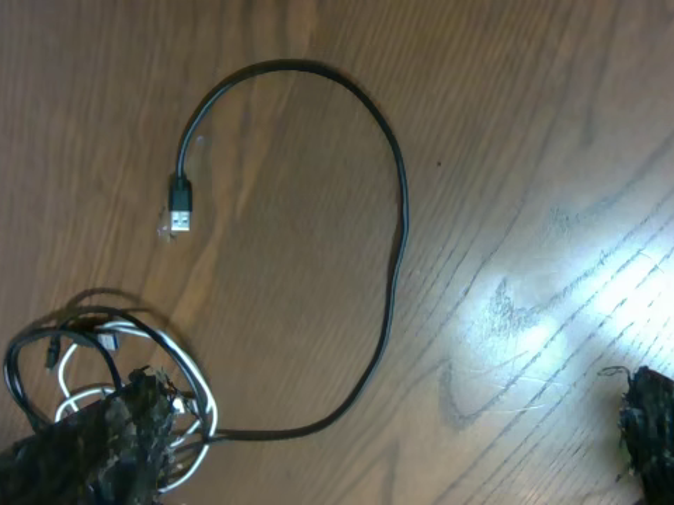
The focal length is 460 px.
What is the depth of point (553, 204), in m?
0.288
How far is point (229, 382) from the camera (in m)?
0.361
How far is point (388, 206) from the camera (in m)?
0.301
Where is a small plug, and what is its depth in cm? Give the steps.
Location: (181, 187)
Endpoints: (180, 177), (180, 230)
Apparent span = 230 - 177 = 53 px
Actual span ≈ 3.7 cm
Depth = focal length · actual span / apparent span = 460 · 3.7 / 53 = 32.1 cm
